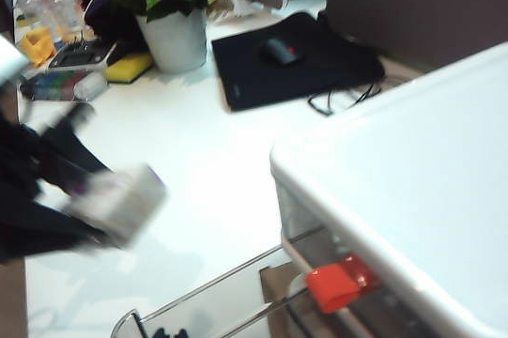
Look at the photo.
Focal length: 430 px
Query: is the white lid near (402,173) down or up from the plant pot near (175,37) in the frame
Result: down
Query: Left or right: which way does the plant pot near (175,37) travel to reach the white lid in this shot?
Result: right
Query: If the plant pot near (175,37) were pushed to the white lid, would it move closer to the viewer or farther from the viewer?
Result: closer
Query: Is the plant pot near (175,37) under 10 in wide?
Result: yes
